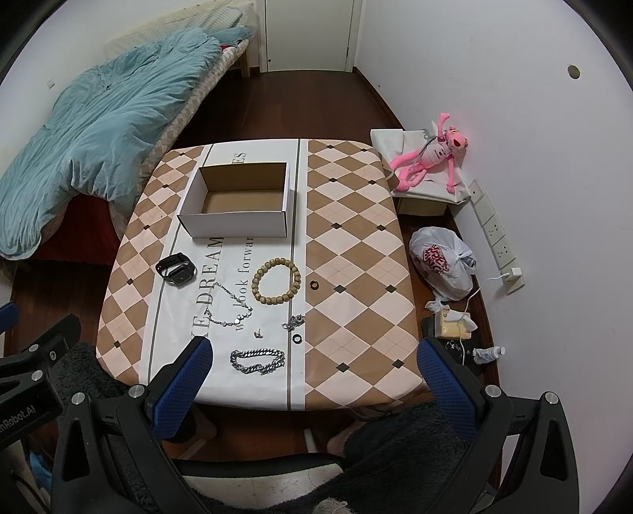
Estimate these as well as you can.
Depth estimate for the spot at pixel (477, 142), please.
Its depth is about 67.3 centimetres.

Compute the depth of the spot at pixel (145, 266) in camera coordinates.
Depth: 38.1 centimetres.

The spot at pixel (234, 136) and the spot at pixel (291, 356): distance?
roughly 139.6 centimetres

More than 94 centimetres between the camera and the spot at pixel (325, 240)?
No

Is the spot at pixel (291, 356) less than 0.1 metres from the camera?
No

